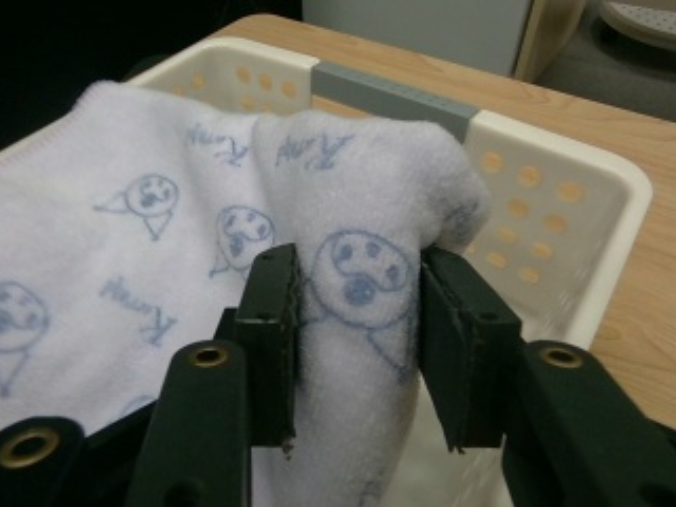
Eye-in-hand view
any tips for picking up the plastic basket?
hold it by the rim and keep it level
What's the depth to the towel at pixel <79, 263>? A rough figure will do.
120 millimetres from the camera.
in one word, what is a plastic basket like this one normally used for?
storage
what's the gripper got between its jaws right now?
it's pinching a fold of soft white cloth with blue cartoon drawings on it.
